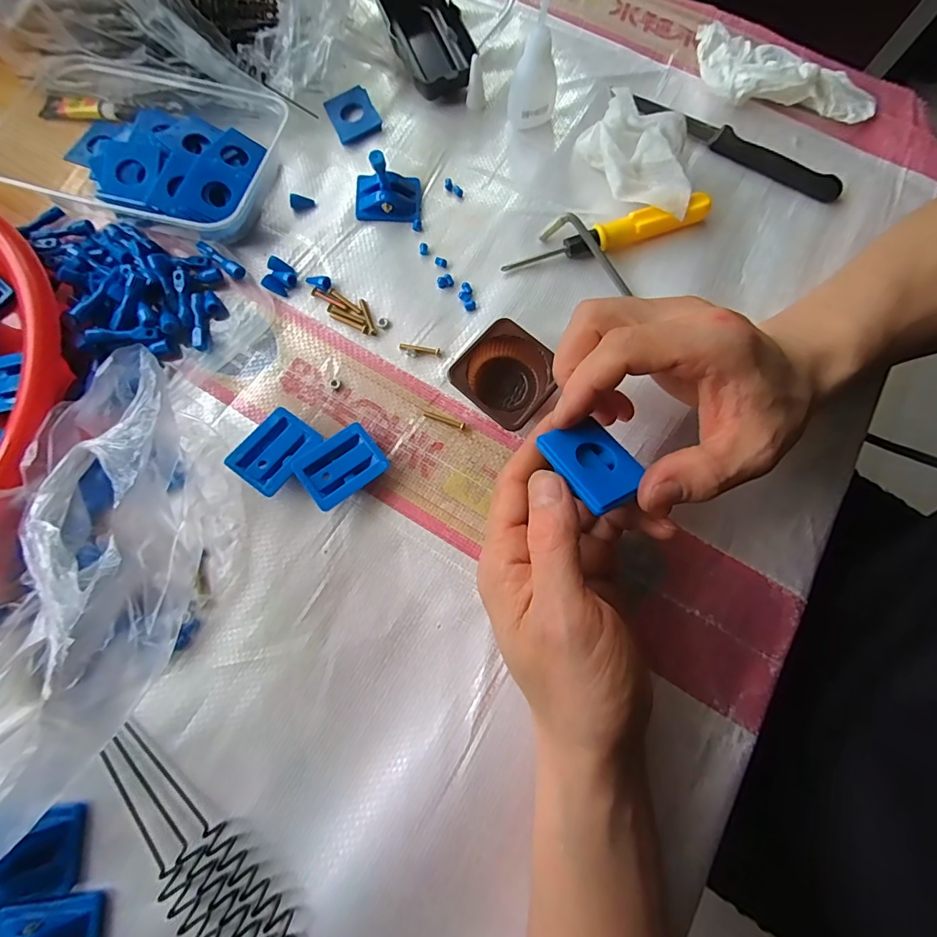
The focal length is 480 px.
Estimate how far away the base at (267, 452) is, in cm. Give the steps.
Edge pixels: (300, 419), (245, 482)
Physical size ≈ 4.8 cm
Apparent size = √((300 − 245)² + (482 − 419)²) = 84 px
Depth = focal length × physical size / apparent size = 480 × 4.8 / 84 = 27.4 cm
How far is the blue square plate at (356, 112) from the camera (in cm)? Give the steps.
Edge pixels: (342, 92), (366, 139)
Physical size ≈ 3.9 cm
Apparent size = √((366 − 342)² + (139 − 92)²) = 53 px
Depth = focal length × physical size / apparent size = 480 × 3.9 / 53 = 35.3 cm
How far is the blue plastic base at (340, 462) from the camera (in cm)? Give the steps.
Edge pixels: (304, 489), (375, 442)
Physical size ≈ 4.9 cm
Apparent size = √((375 − 304)² + (489 − 442)²) = 85 px
Depth = focal length × physical size / apparent size = 480 × 4.9 / 85 = 27.7 cm
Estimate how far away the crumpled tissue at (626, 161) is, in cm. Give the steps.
Edge pixels: (576, 140), (690, 199)
Physical size ≈ 8.8 cm
Apparent size = √((690 − 576)² + (199 − 140)²) = 128 px
Depth = focal length × physical size / apparent size = 480 × 8.8 / 128 = 33.0 cm
